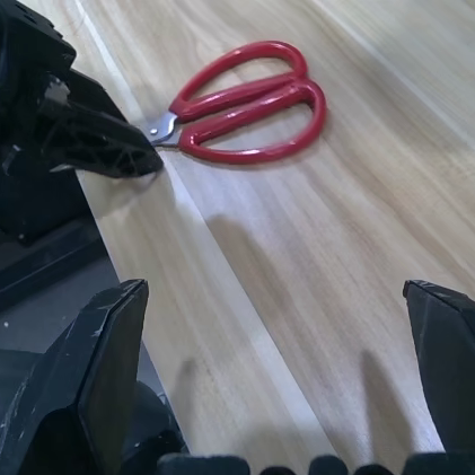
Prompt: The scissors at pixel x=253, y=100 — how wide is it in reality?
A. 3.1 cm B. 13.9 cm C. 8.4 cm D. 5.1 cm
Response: C.

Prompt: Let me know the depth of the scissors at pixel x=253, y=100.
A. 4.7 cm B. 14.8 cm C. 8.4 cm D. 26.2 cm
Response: D.

